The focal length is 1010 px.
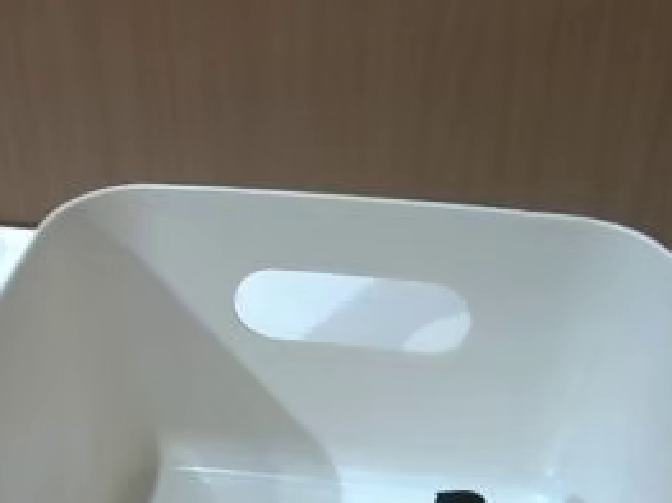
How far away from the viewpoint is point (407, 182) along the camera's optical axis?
1.565 ft

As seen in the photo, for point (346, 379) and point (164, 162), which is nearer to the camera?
point (346, 379)

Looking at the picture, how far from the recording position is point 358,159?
472mm

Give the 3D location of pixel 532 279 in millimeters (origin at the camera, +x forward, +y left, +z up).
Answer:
(333, -62, -9)

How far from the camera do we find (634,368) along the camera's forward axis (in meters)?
0.33

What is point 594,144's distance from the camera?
0.46 metres

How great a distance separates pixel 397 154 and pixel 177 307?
15.7cm

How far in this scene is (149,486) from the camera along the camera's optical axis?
37.5 cm

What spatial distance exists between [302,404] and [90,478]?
8.1cm

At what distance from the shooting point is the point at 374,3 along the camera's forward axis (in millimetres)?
427

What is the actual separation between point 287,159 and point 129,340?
6.01 inches

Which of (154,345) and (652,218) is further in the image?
(652,218)

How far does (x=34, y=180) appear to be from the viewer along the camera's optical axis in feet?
1.63

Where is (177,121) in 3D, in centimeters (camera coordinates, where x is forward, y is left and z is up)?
(46.9, 7.5, 6.2)

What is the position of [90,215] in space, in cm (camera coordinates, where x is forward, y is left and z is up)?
(32.4, 8.1, 1.2)

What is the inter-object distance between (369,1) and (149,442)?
20.3 cm

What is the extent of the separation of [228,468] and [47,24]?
21.7cm

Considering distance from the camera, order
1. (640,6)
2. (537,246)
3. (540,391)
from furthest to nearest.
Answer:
(640,6), (540,391), (537,246)

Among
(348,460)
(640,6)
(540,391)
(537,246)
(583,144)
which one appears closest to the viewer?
(537,246)

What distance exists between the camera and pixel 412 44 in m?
0.44

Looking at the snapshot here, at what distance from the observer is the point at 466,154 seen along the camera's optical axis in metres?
0.47

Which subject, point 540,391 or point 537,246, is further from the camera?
point 540,391

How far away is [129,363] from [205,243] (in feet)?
0.19
